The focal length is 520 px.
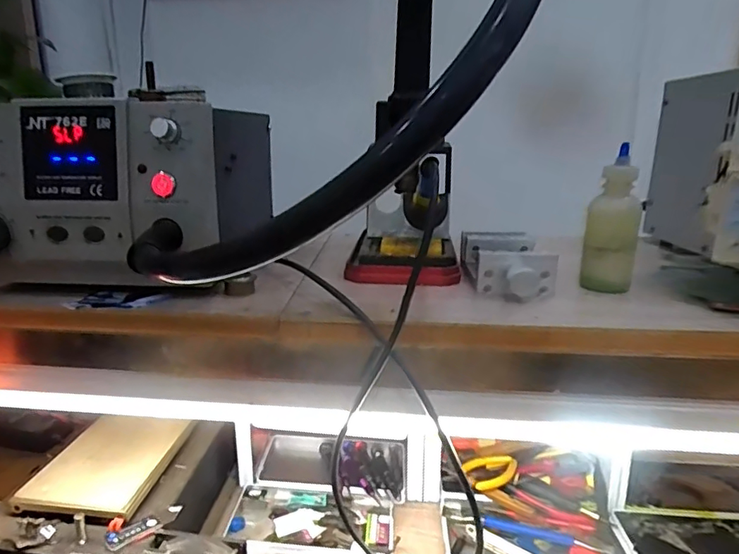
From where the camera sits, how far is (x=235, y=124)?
418mm

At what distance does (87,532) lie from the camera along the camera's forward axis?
0.420 meters

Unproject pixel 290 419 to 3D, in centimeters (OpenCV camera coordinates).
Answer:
(-9.8, 17.3, 62.2)

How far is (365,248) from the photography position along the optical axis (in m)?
0.471

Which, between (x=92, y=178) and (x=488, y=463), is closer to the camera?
(x=92, y=178)

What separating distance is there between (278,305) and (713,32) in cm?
126.2

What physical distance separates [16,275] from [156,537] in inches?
9.63

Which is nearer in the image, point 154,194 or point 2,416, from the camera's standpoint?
point 154,194

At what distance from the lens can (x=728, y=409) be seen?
35.2 centimetres

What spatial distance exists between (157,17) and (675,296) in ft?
3.763

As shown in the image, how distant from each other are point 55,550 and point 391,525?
320 millimetres

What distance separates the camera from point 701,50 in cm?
119.2

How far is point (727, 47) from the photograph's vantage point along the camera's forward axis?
1205 mm

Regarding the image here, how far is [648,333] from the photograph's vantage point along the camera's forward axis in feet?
1.107

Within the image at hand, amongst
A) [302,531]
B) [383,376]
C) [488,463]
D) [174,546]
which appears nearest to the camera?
[383,376]

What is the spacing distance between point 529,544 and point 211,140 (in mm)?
508

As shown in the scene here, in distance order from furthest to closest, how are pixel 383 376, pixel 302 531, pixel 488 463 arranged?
pixel 488 463 → pixel 302 531 → pixel 383 376

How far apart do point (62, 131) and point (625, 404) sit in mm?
419

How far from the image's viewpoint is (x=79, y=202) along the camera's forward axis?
34.3 cm

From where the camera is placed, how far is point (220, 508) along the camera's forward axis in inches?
22.95

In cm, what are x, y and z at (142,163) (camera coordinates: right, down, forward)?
(-15.5, -7.8, 34.0)

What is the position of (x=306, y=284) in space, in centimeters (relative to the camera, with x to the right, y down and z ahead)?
(-5.1, 0.6, 40.9)

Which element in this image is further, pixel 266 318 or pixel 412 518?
pixel 412 518
